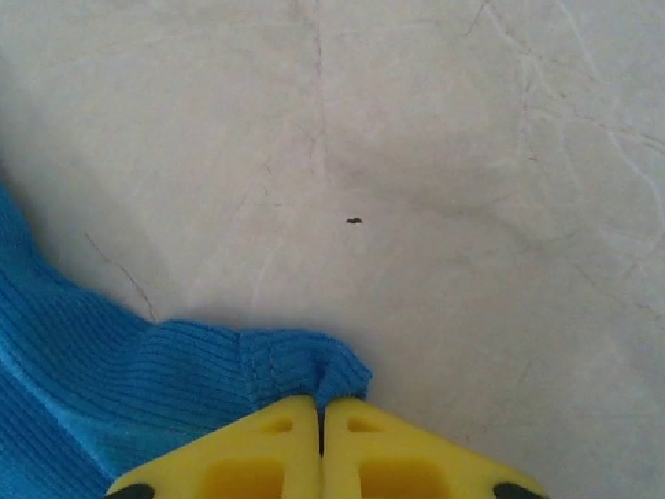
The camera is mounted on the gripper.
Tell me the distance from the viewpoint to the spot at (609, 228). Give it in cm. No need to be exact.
9 centimetres.

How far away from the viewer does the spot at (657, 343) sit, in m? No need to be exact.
0.09 metres.

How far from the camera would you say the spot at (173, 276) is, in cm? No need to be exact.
10 centimetres.

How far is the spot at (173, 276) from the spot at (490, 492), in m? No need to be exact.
0.07 metres.

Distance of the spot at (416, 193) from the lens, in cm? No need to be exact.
9 centimetres.

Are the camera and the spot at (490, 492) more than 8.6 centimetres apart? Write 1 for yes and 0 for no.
0

